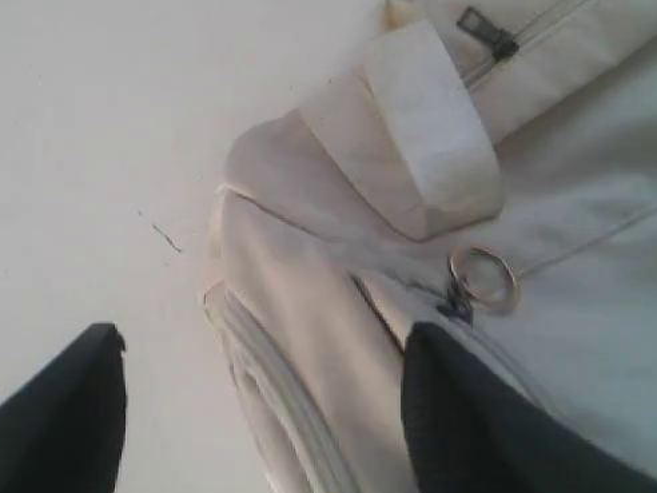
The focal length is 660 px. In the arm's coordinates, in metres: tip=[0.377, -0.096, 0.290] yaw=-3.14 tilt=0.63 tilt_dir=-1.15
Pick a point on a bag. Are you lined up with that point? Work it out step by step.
Bag: pixel (486, 151)
Going straight down, the gripper lands at: (352, 353)
Error right in the image ≈ 0.050 m
Error up in the image ≈ 0.079 m
Image right, in the arm's axes = (cos(yaw), sin(yaw)) = (cos(-3.14), sin(-3.14)) = (-1.000, -0.002)
Image up, in the arm's axes = (-sin(yaw), cos(yaw)) = (0.002, -1.000)
Move = error right · image right + error up · image up = 0.050 · (-1.000, -0.002) + 0.079 · (0.002, -1.000) = (-0.050, -0.079) m
New position = tip + move = (0.377, -0.096) + (-0.050, -0.079) = (0.327, -0.175) m
Distance to move = √((-0.050)² + (-0.079)²) = 0.093 m
Lined up (within 0.02 m)? 0.093 ≥ 0.02, so no
